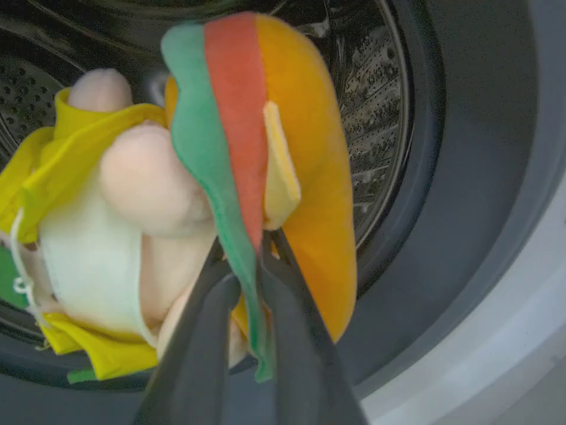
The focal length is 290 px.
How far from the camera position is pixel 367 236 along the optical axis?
23.7 centimetres

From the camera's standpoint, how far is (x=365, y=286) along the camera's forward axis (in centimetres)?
24.1

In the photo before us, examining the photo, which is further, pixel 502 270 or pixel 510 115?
pixel 502 270

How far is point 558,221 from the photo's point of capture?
161 millimetres

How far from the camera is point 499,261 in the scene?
0.162 meters

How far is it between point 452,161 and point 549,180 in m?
0.045

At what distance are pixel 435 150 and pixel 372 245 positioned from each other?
0.289 ft

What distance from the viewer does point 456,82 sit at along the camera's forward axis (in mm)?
141

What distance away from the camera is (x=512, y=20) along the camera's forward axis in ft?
0.324

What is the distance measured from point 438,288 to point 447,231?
37 millimetres

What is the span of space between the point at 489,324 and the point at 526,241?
8.8 cm

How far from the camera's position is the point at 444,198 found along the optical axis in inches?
7.12

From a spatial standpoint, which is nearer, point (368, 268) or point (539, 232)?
point (539, 232)

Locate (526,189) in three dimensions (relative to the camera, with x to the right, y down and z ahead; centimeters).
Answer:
(11.1, -1.1, 13.7)

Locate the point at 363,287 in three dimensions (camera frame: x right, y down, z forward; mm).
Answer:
(65, 61, 243)

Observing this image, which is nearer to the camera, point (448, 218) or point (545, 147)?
point (545, 147)

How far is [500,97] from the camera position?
12.5 centimetres

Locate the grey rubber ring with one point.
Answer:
(471, 148)
